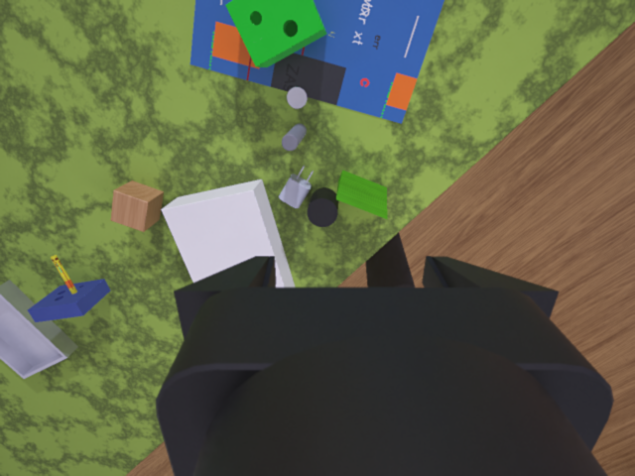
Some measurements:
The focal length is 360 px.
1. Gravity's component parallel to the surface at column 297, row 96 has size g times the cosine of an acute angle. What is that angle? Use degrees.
around 90°
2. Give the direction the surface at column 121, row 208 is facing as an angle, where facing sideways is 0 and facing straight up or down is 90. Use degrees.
around 90°
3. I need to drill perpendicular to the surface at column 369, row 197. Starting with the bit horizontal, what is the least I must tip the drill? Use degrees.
around 11°
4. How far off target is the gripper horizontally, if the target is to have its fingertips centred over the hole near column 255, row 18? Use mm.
around 155 mm
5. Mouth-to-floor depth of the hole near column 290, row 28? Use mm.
around 15 mm
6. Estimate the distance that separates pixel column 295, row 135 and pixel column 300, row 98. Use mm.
around 81 mm
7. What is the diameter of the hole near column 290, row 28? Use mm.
around 15 mm
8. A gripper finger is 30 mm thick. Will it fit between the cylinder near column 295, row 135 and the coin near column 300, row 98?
no
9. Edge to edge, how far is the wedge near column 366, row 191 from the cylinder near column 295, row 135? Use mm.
around 65 mm
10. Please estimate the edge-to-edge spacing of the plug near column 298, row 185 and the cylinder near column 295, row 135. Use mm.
around 33 mm
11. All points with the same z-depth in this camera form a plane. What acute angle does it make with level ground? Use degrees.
around 26°
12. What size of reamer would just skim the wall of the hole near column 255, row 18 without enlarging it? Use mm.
around 12 mm
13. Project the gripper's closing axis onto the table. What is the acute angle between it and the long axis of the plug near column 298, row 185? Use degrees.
around 59°
